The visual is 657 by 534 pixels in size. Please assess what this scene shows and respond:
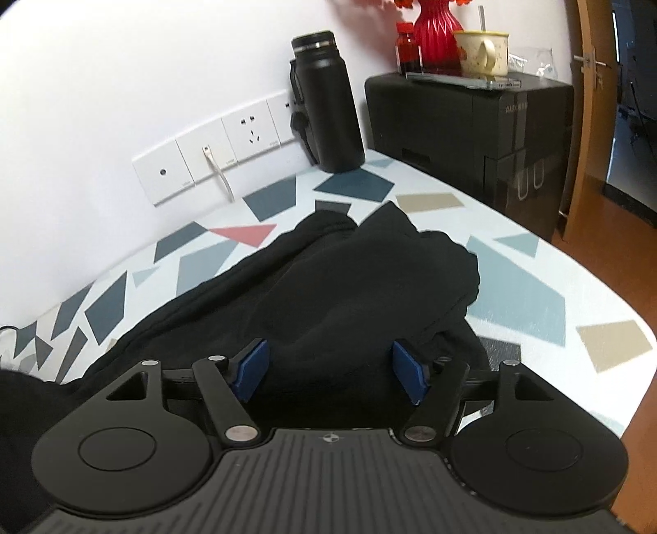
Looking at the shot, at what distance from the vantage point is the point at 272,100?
0.460 meters

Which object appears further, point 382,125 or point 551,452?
point 382,125

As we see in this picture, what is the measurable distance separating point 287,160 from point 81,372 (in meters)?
0.489

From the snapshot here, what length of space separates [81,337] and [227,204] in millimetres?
339

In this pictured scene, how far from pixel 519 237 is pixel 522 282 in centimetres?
7.2

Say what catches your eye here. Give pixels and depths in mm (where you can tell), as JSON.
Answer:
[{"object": "wall sockets", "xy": [230, 140], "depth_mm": 466}, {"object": "black bottle", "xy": [327, 103], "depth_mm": 424}, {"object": "patterned table", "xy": [522, 288], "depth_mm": 252}, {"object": "black garment", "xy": [349, 288]}]

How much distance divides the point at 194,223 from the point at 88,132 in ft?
0.849

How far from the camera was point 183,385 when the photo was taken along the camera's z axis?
0.084m

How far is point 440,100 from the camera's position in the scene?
359 mm

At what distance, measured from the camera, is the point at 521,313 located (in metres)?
0.233

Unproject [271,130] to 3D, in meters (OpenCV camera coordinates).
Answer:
(-0.106, -0.249, 0.488)

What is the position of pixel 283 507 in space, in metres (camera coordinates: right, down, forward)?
(-0.008, 0.037, 0.038)

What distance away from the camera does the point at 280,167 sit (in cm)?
53.6

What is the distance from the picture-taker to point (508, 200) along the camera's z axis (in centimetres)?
40.1

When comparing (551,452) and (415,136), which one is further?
(415,136)

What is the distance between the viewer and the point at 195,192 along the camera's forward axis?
19.06 inches

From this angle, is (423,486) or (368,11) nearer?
(423,486)

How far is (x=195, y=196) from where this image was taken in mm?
488
